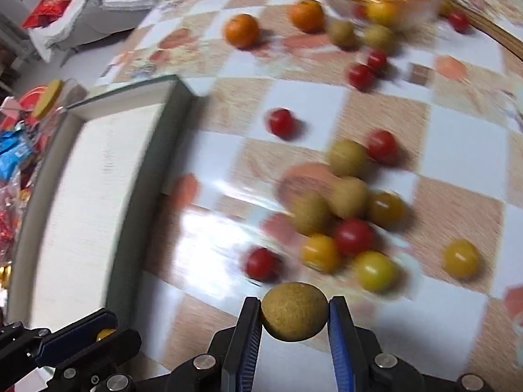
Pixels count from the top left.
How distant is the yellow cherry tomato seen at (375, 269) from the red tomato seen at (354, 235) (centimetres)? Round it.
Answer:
2 cm.
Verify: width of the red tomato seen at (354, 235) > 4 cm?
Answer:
No.
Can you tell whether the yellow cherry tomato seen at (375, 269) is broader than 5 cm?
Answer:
No.
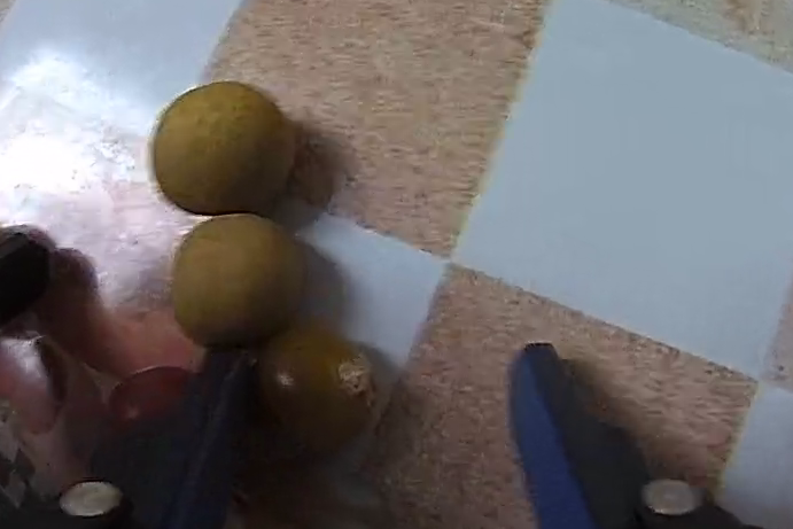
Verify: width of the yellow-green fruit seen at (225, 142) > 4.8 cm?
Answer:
No.
